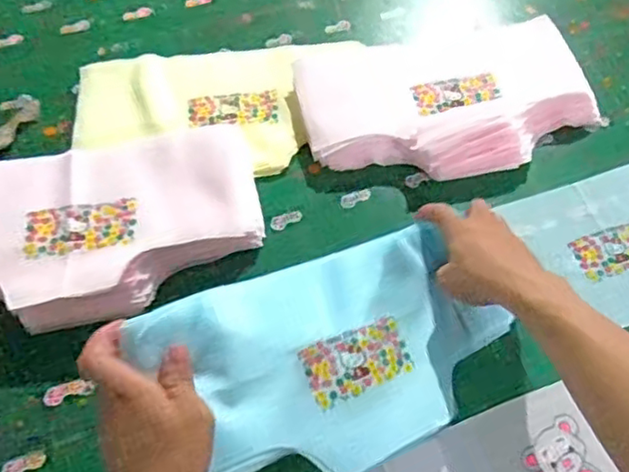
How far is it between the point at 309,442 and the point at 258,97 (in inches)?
15.94

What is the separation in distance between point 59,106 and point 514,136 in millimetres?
512

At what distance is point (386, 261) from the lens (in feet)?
1.91

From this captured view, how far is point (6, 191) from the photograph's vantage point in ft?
2.18

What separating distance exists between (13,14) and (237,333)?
56.6cm

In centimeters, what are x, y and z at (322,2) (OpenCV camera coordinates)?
(1.2, -30.7, 82.3)

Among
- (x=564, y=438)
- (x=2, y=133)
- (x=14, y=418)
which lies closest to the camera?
(x=564, y=438)

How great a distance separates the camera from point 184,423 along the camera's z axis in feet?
1.46

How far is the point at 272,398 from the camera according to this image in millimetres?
493

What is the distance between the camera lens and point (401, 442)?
0.51 metres

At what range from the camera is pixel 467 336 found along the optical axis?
57.6 centimetres

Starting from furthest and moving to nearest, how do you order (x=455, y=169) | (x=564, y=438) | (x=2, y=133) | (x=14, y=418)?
(x=2, y=133), (x=455, y=169), (x=14, y=418), (x=564, y=438)

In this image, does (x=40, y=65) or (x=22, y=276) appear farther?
(x=40, y=65)

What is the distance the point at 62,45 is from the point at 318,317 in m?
0.50

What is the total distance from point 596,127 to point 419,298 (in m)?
0.32

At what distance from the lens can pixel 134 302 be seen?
0.62 meters

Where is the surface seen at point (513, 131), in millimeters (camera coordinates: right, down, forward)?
(215, -113, 656)

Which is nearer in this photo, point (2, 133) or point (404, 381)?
point (404, 381)

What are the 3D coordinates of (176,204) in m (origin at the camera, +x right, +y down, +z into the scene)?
(-0.131, -0.032, 0.644)

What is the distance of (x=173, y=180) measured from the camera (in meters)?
0.65

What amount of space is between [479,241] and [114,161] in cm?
37.6

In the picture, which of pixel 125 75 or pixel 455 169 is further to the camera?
pixel 125 75

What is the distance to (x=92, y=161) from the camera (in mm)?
674
